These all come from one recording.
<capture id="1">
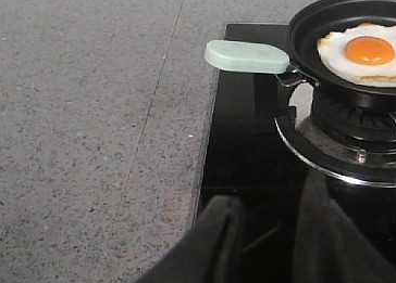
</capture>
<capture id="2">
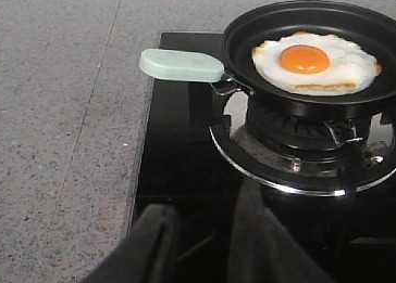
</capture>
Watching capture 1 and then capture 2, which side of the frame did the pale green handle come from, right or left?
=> right
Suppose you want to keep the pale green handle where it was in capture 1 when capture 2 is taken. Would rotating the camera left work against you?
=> no
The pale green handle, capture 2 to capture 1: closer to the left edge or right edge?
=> right edge
